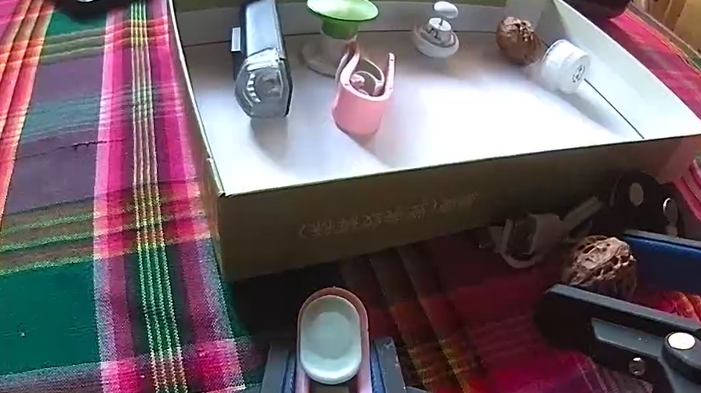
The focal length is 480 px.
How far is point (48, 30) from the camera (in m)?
0.23
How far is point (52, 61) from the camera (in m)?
0.21
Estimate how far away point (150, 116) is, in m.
0.19
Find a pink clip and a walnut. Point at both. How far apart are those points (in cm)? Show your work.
Pink clip: at (363, 88), depth ≈ 19.7 cm
Walnut: at (516, 35), depth ≈ 24.2 cm
Difference across the image ≈ 10.3 cm
Depth difference = 24.2 - 19.7 = 4.5 cm
Total distance = sqrt(difference across the image^2 + depth difference^2) = sqrt(10.3^2 + 4.5^2) = 11.2 cm
